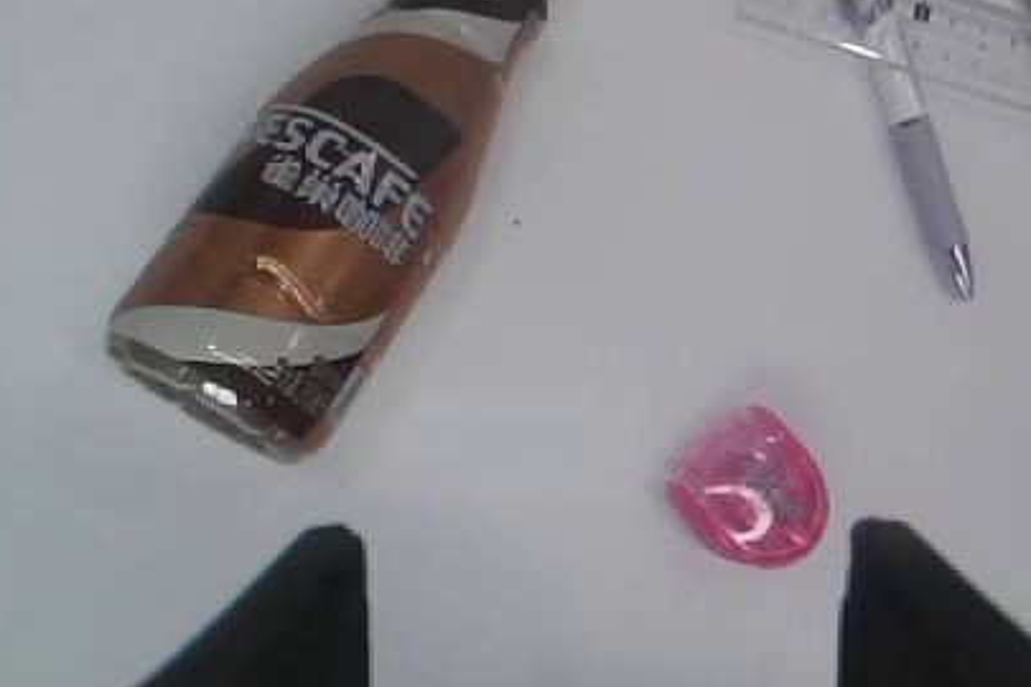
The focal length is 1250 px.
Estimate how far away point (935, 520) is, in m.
0.364
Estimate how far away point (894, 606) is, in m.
0.101
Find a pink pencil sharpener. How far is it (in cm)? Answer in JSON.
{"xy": [749, 489], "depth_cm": 33.9}
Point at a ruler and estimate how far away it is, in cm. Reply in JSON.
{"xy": [976, 39], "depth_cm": 38.1}
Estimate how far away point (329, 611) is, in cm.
10.3
